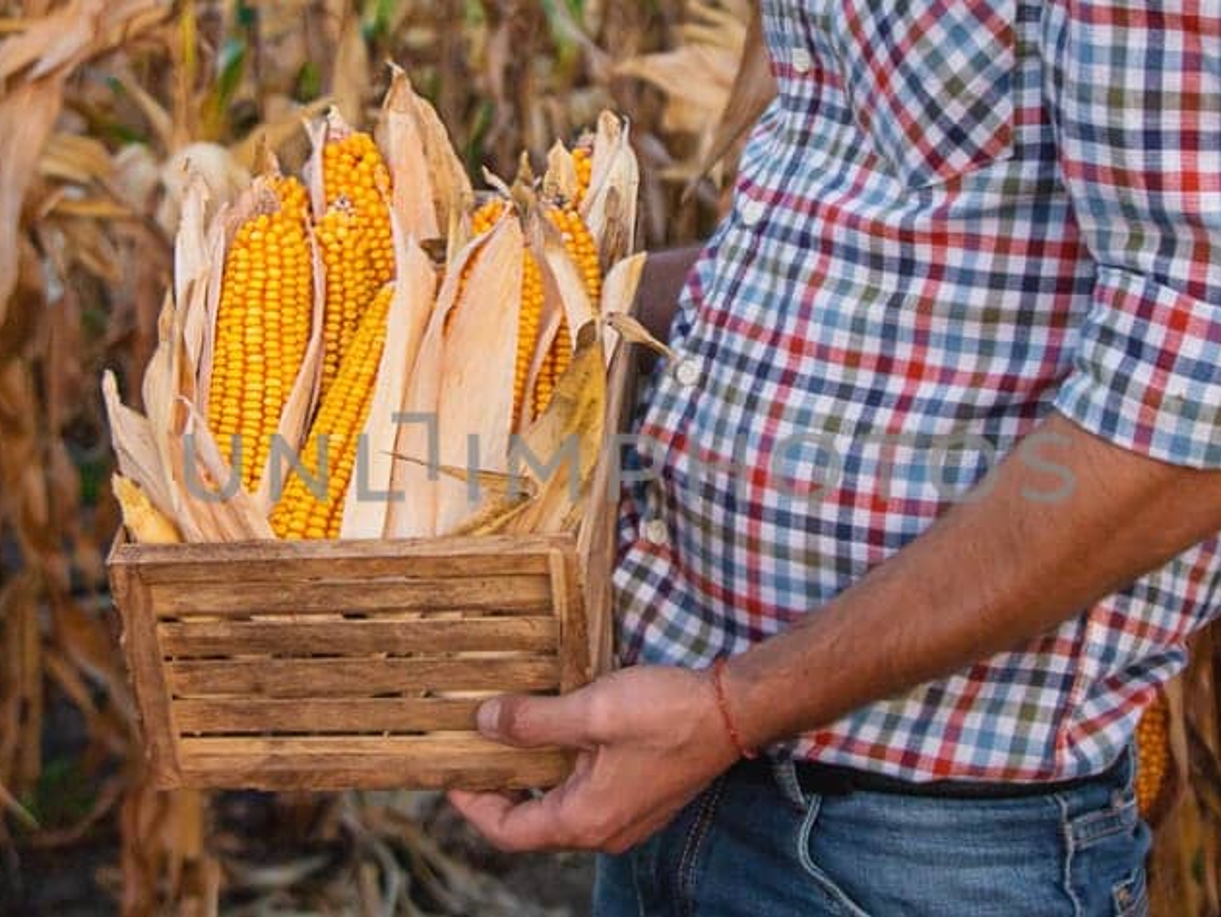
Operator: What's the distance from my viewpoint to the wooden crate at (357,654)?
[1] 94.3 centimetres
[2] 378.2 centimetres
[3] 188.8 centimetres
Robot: [3]
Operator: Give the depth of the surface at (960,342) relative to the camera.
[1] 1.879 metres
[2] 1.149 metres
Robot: [1]
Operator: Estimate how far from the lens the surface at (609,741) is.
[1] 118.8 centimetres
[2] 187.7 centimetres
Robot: [2]
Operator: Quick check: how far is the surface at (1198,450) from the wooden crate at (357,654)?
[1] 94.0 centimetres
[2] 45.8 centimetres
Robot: [2]
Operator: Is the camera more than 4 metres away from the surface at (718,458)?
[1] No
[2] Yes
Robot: [1]
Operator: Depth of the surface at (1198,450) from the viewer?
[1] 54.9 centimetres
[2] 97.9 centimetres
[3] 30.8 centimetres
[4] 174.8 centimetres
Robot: [4]
